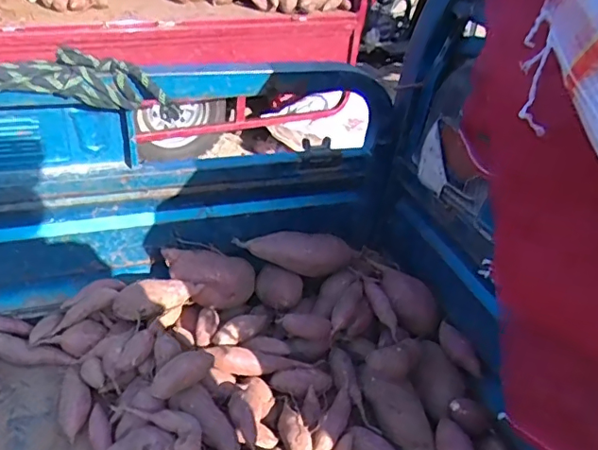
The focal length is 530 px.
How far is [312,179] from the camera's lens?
3.327ft

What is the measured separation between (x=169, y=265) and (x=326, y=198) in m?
0.335

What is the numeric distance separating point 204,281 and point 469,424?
486 mm

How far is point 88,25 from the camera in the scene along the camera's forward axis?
6.989 feet

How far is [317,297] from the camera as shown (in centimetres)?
100.5

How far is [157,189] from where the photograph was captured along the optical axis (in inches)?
35.12

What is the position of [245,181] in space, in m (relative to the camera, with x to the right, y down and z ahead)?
(-0.098, -0.080, 0.962)

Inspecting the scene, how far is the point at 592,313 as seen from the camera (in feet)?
2.014

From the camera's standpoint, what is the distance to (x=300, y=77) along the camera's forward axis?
0.869 m

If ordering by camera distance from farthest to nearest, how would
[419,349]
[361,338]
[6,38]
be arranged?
[6,38] > [361,338] > [419,349]

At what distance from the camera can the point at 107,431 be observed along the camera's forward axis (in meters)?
0.795

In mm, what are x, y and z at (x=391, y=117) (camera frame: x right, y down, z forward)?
(169, -196, 973)

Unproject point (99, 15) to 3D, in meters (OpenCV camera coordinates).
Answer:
(-0.852, -0.894, 2.257)

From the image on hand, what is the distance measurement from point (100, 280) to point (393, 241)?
57.8 cm

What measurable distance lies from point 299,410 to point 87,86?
57.9cm

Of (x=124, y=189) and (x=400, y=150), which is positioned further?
(x=400, y=150)

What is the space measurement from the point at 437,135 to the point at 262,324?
44.5 centimetres

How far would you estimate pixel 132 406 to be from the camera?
775 mm

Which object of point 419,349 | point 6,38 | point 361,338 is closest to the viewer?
point 419,349

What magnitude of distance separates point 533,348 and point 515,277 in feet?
0.304

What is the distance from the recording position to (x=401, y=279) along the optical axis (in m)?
0.995

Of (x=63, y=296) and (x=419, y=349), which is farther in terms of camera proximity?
(x=63, y=296)

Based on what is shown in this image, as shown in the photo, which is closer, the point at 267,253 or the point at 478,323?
the point at 478,323
